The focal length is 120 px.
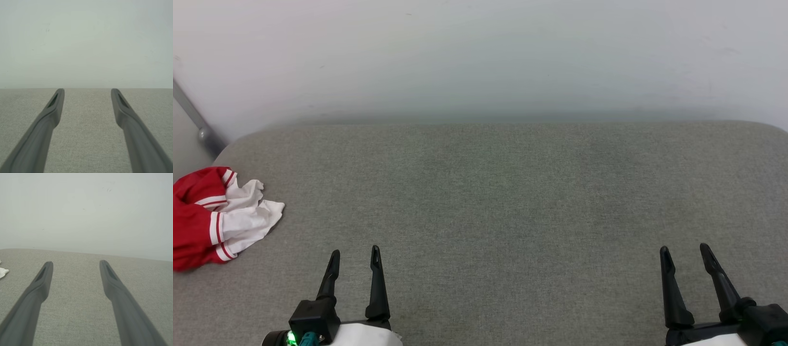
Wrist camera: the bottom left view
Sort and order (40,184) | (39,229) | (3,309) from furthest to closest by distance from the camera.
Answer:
(39,229), (40,184), (3,309)

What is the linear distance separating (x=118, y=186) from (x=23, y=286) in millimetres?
556

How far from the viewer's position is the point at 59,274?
334mm

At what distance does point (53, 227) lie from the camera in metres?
0.617

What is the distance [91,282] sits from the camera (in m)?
0.318

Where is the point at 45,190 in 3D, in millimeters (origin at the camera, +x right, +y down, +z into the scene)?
(-194, -325, 533)

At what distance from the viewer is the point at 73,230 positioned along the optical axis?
623 mm

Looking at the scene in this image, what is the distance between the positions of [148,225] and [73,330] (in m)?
0.602

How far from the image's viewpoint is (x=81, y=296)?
0.896 ft

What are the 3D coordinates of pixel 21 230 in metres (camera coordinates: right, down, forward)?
(-0.363, -0.163, 0.626)

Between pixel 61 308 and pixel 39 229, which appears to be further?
pixel 39 229

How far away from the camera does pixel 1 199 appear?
0.549m

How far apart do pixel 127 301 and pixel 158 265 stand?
457 mm

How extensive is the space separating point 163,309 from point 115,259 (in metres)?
0.235

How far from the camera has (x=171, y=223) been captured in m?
0.599

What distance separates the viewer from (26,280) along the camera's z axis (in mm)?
304

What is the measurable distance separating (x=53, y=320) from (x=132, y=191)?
1.963 ft

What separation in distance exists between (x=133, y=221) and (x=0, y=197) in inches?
26.82

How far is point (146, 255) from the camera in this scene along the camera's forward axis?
2.241ft

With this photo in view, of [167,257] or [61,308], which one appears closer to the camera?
[61,308]

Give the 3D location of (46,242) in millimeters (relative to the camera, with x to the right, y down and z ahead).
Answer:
(-229, -95, 659)

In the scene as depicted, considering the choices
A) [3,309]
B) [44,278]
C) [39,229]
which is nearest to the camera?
[44,278]

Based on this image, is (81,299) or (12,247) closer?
(81,299)
